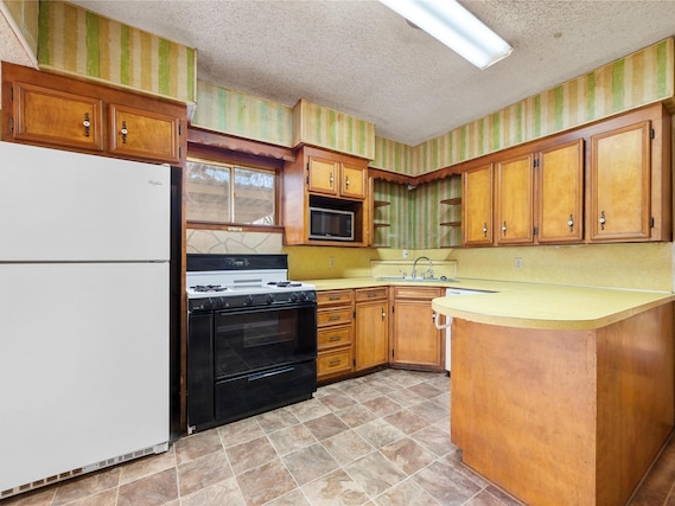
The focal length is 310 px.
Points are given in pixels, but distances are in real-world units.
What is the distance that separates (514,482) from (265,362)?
1626mm

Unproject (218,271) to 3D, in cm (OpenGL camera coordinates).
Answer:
(-99, -16, -256)

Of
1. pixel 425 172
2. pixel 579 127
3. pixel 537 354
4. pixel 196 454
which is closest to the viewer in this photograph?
pixel 537 354

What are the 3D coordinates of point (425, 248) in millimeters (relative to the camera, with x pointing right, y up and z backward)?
(1136, 62, -3971)

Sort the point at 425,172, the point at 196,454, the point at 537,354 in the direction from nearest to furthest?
the point at 537,354 < the point at 196,454 < the point at 425,172

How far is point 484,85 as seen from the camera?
2.55m

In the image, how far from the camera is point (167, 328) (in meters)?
1.80

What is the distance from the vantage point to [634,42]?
6.54ft

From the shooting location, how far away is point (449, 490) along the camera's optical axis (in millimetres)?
1522

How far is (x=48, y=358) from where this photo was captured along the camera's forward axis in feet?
4.90

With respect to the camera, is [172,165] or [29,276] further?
[172,165]

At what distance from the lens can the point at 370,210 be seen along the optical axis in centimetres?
341

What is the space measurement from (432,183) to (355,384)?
2.60 metres

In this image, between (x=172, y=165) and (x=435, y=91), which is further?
(x=435, y=91)

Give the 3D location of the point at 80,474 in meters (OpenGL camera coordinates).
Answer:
(-1.35, -1.16, -1.60)

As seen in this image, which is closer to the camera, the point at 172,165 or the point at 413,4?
the point at 413,4

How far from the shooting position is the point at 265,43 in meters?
2.05

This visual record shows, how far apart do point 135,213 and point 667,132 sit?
3.45m

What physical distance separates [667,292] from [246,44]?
3340mm

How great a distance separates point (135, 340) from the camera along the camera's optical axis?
1.70 meters

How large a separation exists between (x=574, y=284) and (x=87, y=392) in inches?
138

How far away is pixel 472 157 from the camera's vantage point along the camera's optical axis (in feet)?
10.4

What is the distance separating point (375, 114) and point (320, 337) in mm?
2230
